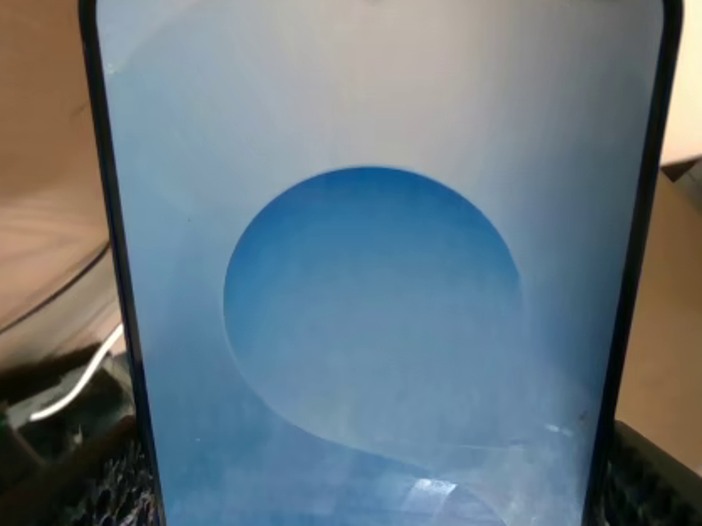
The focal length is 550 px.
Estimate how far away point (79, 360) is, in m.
0.66
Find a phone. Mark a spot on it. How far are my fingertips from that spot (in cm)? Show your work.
Where the fingertips would meet: pixel (372, 448), depth ≈ 9.5 cm
Phone: pixel (380, 115), depth ≈ 7.2 cm
Ahead = object depth - fingertip depth = 7.2 - 9.5 = -2.3 cm
Right of the fingertips ≈ 0.1 cm
Down from the fingertips ≈ -5.2 cm
Straight-line distance = sqrt(ahead^2 + right^2 + down^2) = sqrt((-2.3)^2 + 0.1^2 + (-5.2)^2) = 5.7 cm
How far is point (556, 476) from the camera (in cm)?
8.7
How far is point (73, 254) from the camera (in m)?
0.41
